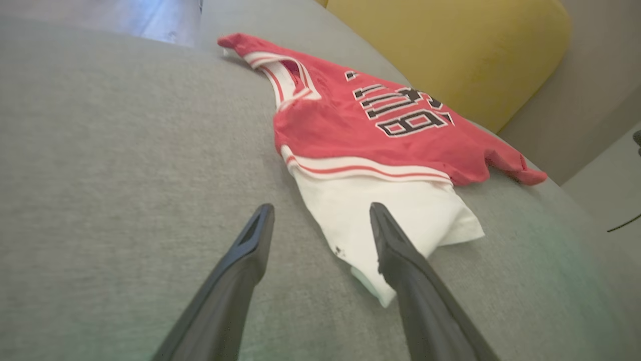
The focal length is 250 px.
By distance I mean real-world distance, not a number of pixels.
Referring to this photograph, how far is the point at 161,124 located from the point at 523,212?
0.362 m

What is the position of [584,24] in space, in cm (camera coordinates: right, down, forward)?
(74.5, -47.2, 63.5)

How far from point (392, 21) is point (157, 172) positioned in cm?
101.5

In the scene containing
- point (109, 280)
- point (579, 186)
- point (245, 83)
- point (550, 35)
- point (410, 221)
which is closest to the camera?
point (109, 280)

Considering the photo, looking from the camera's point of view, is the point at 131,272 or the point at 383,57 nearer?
the point at 131,272

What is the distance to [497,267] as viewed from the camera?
7.43 inches

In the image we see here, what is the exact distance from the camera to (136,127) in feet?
0.494

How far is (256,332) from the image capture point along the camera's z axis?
0.338 ft

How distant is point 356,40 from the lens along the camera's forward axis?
79.8cm

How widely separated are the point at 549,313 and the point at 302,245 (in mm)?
208

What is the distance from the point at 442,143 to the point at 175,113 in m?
0.232

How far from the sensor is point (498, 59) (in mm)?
600

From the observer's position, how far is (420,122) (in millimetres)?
263

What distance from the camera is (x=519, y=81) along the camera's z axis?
2.158ft

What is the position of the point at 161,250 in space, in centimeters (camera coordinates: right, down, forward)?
(-7.2, 2.7, 10.9)

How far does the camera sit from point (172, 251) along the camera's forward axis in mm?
110

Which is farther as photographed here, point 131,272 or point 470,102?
point 470,102

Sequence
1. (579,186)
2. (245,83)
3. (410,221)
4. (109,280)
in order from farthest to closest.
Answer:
(579,186), (245,83), (410,221), (109,280)

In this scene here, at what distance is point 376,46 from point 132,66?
0.949m

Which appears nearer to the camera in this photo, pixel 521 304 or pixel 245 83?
pixel 521 304

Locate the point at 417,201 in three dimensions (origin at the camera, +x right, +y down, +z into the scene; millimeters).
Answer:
(69, 7, 173)

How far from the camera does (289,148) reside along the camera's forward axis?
163 millimetres
